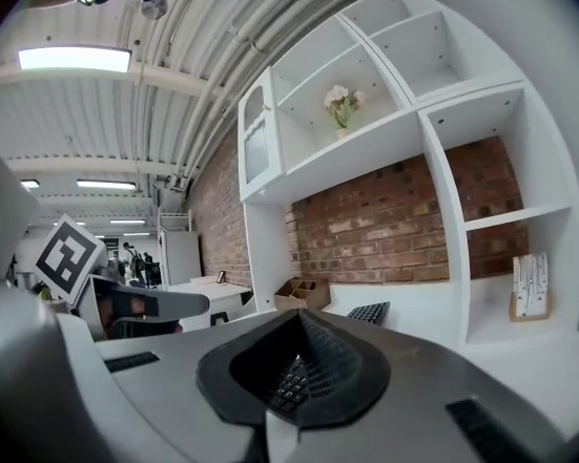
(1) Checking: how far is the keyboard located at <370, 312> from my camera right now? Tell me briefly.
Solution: Looks like 0.409m.
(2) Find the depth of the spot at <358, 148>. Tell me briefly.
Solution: It's 0.392m away.
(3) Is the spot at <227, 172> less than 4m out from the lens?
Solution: yes
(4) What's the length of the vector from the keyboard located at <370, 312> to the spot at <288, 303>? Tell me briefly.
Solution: It's about 0.336m.
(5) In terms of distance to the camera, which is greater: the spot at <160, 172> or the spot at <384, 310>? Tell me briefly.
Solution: The spot at <160, 172>, I'd say.
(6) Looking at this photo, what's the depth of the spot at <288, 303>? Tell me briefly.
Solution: It's roughly 0.630m from the lens.
